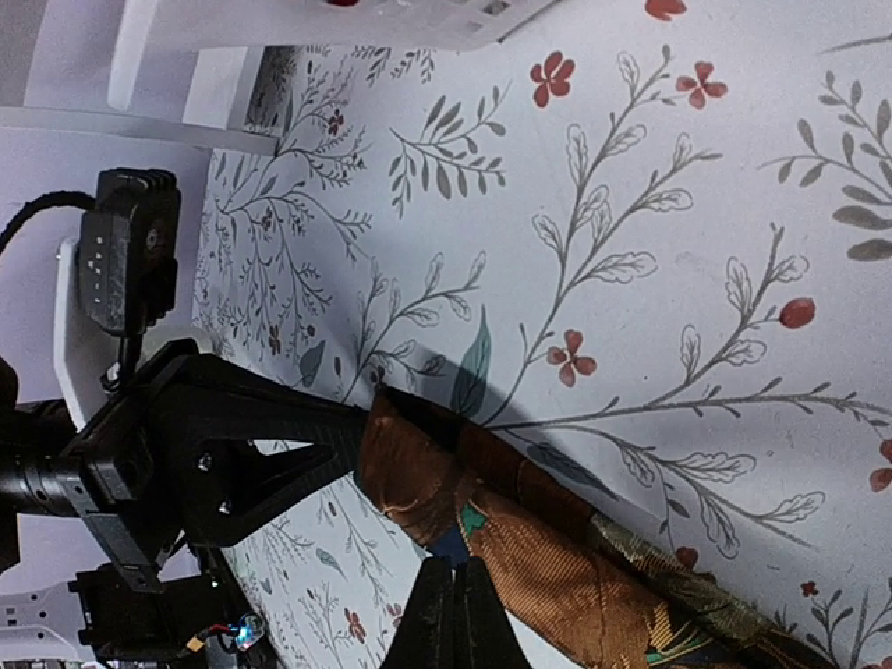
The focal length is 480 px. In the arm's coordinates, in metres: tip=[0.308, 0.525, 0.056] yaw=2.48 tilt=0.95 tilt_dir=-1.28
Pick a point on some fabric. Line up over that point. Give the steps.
Fabric: at (572, 574)
Where the gripper would land: (520, 547)
Error right in the picture: about 0.013 m
Error up in the picture: about -0.005 m
Picture right, in the arm's axes = (cos(yaw), sin(yaw)) = (cos(2.48), sin(2.48)) = (-0.789, 0.614)
Picture up, in the arm's axes = (-sin(yaw), cos(yaw)) = (-0.614, -0.789)
Move = error right * picture right + error up * picture up = 0.013 * (-0.789, 0.614) + (-0.005) * (-0.614, -0.789) = (-0.007, 0.012) m
Goal = tip + move = (0.308, 0.525) + (-0.007, 0.012) = (0.301, 0.537) m
Distance to move = sqrt((-0.007)^2 + 0.012^2) = 0.014 m
Lined up to begin with (within 0.02 m)? 0.014 < 0.02, so yes
